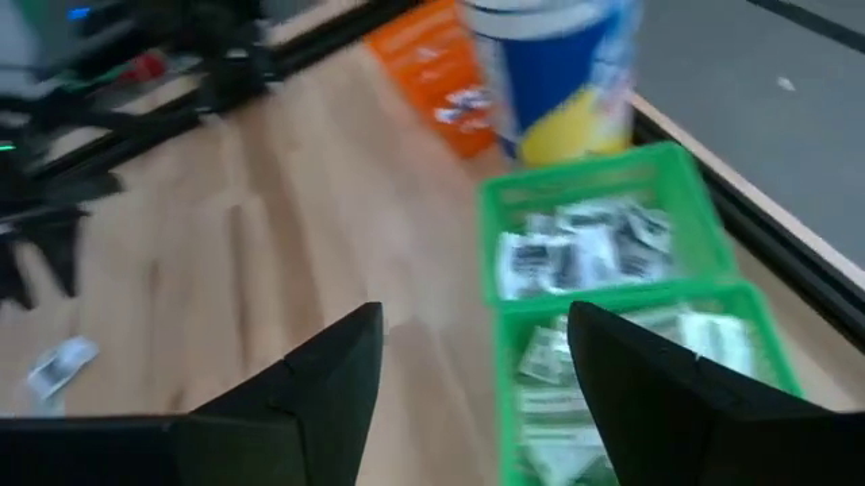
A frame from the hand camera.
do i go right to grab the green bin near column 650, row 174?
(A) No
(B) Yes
(B) Yes
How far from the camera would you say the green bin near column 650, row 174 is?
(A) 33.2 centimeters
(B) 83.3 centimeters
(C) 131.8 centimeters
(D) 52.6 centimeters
(A) 33.2 centimeters
